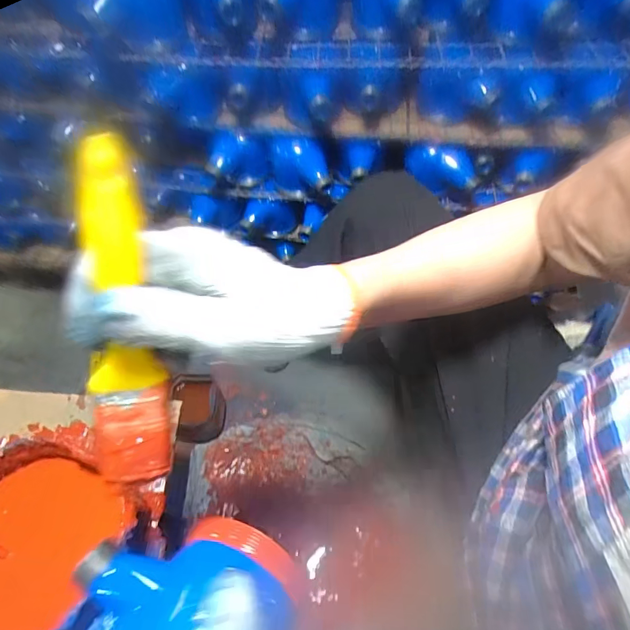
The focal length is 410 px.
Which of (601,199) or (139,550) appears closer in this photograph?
(601,199)

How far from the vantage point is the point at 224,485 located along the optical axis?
65.8 centimetres

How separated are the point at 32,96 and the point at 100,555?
1.984ft

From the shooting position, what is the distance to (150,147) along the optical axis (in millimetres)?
602

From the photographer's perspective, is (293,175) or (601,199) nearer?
(601,199)

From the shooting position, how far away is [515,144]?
1.745ft

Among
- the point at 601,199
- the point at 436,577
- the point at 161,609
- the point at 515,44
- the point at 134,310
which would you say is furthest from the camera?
the point at 436,577

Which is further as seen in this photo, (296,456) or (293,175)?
(296,456)

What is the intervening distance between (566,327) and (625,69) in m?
0.40

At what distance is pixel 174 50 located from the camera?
0.48 meters

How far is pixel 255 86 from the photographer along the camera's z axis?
486mm

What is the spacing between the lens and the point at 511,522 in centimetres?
30.5

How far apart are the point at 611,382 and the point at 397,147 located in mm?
440

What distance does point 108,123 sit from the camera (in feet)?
1.89

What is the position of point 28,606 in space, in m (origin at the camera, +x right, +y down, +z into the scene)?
(-0.244, 0.248, 0.351)

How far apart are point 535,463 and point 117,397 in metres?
0.30

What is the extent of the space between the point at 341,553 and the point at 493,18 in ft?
2.30

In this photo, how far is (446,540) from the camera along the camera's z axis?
0.62m

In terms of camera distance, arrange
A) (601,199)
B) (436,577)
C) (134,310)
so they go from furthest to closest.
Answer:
1. (436,577)
2. (601,199)
3. (134,310)

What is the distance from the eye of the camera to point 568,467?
22.7cm

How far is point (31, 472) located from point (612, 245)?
1.667 ft

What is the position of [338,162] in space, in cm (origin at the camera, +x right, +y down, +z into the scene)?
(3.3, -21.8, 59.1)

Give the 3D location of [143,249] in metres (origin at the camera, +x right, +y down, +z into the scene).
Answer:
(-0.080, -0.031, 0.192)
